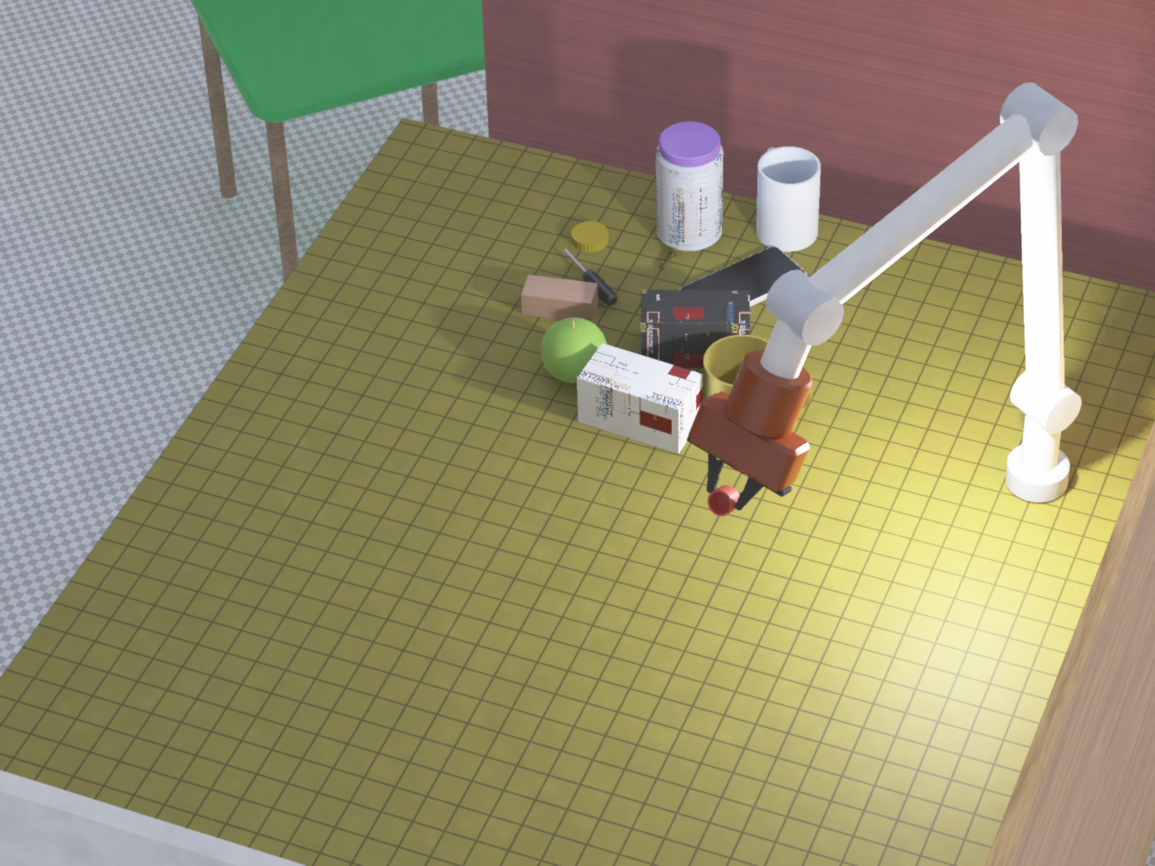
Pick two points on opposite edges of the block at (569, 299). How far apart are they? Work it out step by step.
Physical size ≈ 9.3 cm
Edge pixels: (521, 294), (597, 303)
Size in pixels = sqrt((597 - 521)^2 + (303 - 294)^2) = 77 px
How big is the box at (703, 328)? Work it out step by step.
Physical size ≈ 12.6 cm
Edge pixels: (641, 328), (749, 328)
Size in pixels = 749 - 641 = 108 px
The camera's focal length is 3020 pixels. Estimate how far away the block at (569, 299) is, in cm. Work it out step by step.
Distance = focal length * physical size / size in pixels = 3020 * 9.3 / 77 = 364.8 cm
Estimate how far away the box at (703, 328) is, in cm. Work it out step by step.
Distance = focal length * physical size / size in pixels = 3020 * 12.6 / 108 = 352.3 cm
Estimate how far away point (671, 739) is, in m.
3.164
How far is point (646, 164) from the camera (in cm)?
423.7
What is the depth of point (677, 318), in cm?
354.4
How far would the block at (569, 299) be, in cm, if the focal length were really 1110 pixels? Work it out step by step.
Distance = focal length * physical size / size in pixels = 1110 * 9.3 / 77 = 134.1 cm
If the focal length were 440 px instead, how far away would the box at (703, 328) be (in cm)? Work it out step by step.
Distance = focal length * physical size / size in pixels = 440 * 12.6 / 108 = 51.3 cm
